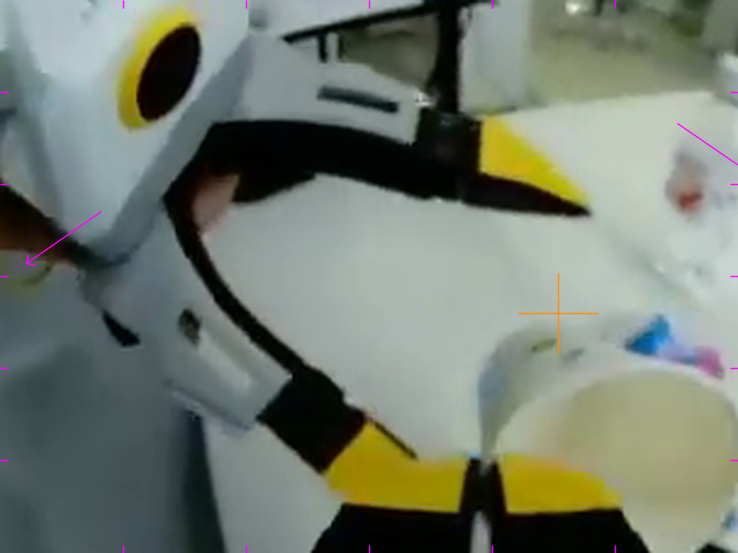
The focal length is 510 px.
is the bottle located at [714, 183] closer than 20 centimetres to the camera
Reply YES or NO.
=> NO
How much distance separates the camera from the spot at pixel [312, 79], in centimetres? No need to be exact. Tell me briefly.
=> 15 centimetres.
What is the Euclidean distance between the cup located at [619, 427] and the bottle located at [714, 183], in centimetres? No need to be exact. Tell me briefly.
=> 26 centimetres
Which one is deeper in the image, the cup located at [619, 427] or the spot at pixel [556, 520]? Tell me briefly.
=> I think the cup located at [619, 427].
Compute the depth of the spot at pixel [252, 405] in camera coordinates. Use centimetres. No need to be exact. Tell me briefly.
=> I'd estimate 13 centimetres.
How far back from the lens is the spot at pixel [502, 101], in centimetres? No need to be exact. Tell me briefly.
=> Its depth is about 206 centimetres.
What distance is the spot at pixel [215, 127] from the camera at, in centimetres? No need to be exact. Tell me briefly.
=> I'd estimate 14 centimetres.
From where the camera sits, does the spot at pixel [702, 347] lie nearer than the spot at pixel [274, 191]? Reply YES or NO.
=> YES
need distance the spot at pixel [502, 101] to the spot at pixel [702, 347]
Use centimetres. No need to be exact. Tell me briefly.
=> Close to 196 centimetres.
